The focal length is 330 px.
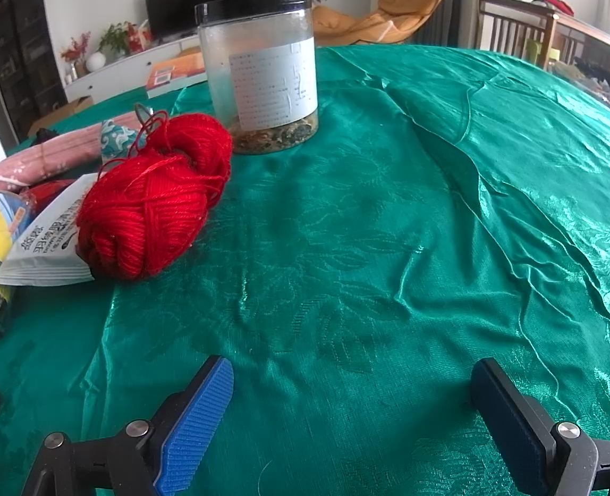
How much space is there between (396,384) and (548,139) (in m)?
0.286

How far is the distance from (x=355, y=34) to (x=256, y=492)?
6.412 feet

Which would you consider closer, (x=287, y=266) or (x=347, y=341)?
(x=347, y=341)

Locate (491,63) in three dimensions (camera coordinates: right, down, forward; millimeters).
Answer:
(322, -346, 457)

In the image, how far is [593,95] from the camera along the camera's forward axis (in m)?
0.517

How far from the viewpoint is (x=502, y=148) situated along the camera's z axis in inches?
8.75

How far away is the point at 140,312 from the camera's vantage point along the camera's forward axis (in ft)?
0.477

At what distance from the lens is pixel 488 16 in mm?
1604

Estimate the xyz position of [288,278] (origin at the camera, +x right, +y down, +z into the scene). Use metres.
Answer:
(-0.007, 0.014, 0.150)

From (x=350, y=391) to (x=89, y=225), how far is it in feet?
0.424

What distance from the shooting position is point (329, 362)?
0.118 metres

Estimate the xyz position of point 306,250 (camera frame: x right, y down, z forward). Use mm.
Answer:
(1, 1, 161)

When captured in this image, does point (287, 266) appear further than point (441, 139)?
No

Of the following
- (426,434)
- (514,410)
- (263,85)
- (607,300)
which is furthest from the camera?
(263,85)

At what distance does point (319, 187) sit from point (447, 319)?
11.1 centimetres

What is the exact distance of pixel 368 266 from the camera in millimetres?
149

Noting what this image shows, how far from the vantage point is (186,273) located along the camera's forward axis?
16.0 cm

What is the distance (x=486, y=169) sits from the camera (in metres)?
0.199

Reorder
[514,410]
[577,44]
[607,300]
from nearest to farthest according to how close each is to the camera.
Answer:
[514,410] < [607,300] < [577,44]

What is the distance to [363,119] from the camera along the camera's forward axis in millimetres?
265

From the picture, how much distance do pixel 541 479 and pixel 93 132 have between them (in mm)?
374

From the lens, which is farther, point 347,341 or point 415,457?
point 347,341

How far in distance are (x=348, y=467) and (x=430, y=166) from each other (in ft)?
0.612
